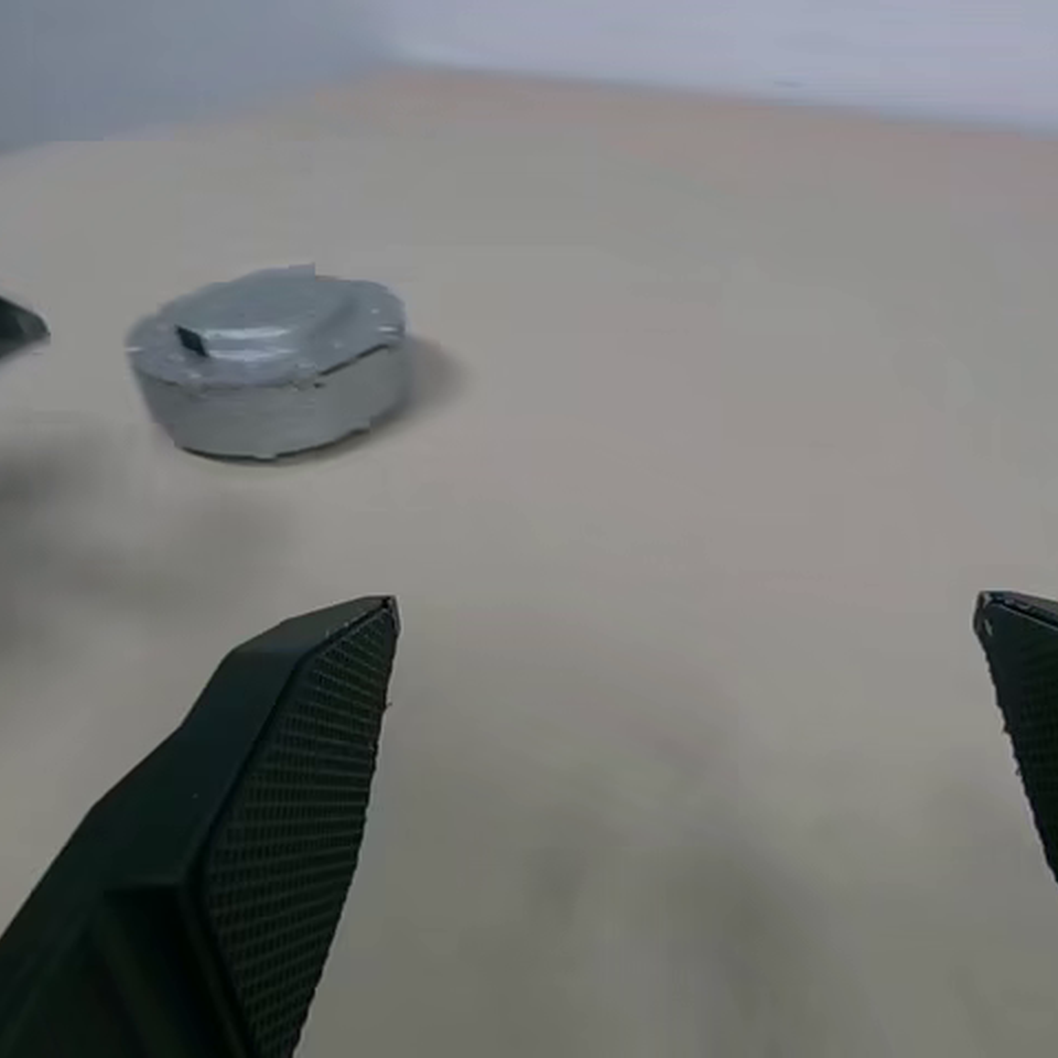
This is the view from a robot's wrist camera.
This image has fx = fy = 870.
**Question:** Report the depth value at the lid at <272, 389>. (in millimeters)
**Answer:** About 255mm.

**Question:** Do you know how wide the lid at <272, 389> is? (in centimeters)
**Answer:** About 8.3cm across.

